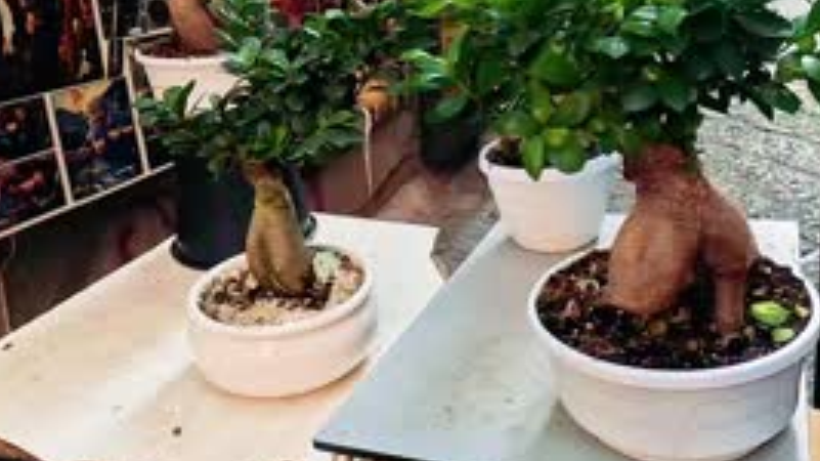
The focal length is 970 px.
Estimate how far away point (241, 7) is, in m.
1.076
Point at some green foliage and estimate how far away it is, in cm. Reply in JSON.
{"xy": [643, 23], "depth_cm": 67.4}
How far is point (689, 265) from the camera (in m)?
0.813
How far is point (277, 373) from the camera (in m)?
0.927
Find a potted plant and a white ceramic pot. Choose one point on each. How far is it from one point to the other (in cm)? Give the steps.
Potted plant: pixel (643, 99), depth ~ 68.5 cm
White ceramic pot: pixel (680, 397), depth ~ 72.2 cm
Offset across the image ~ 22.4 cm
Depth offset = 72.2 - 68.5 = 3.7 cm
Total distance = sqrt(offset across the image**2 + depth offset**2) = sqrt(22.4**2 + 3.7**2) = 22.7 cm
